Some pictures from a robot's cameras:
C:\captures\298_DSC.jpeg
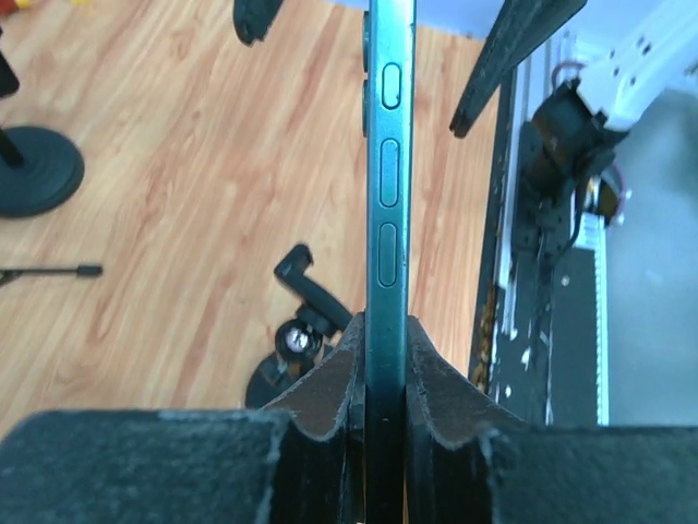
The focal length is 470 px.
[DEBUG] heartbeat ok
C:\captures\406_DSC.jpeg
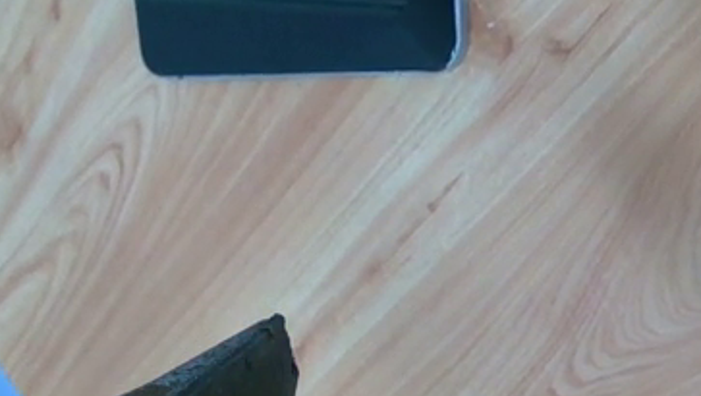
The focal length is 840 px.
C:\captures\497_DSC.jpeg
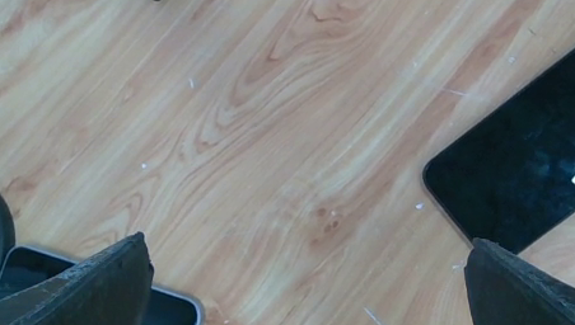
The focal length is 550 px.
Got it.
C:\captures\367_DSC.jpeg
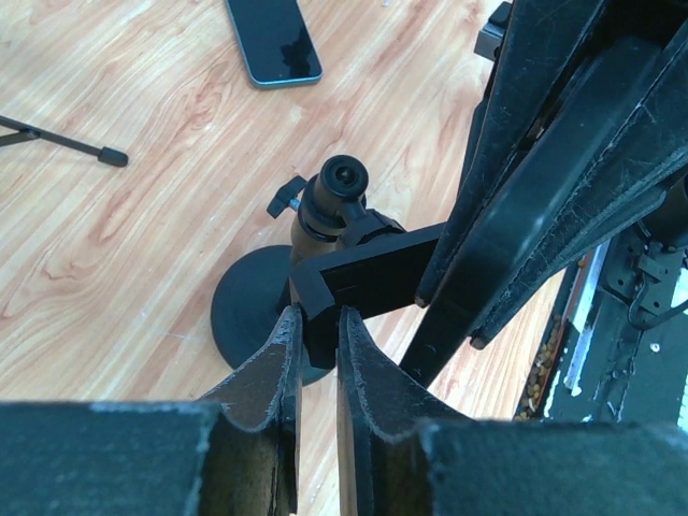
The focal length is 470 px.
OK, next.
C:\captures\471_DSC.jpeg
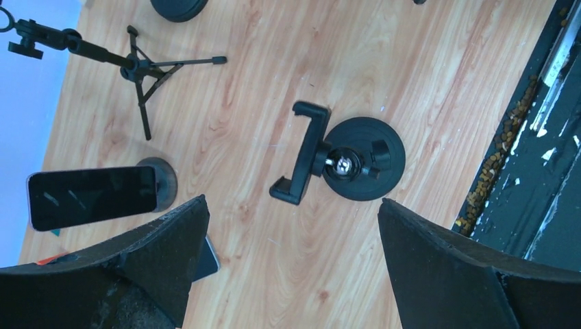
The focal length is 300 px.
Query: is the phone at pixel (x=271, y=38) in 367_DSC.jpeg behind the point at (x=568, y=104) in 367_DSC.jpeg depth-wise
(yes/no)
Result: Yes
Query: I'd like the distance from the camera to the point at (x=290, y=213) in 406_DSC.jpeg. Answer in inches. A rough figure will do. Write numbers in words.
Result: Fourteen inches
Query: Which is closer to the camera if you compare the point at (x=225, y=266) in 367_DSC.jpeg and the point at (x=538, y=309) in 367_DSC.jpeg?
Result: The point at (x=225, y=266) in 367_DSC.jpeg
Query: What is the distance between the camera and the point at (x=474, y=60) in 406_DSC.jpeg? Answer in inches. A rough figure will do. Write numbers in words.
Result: Twelve inches
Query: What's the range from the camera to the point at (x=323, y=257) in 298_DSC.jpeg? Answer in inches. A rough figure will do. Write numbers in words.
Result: Twenty inches
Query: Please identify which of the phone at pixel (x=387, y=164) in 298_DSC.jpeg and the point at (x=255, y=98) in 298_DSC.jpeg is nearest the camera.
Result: The phone at pixel (x=387, y=164) in 298_DSC.jpeg
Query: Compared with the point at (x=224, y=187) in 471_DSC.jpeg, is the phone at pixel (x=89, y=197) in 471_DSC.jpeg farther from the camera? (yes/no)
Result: No
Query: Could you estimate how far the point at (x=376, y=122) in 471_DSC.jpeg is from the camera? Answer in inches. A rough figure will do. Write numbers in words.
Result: Fifteen inches
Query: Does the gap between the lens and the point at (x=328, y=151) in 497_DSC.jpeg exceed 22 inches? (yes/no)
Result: No
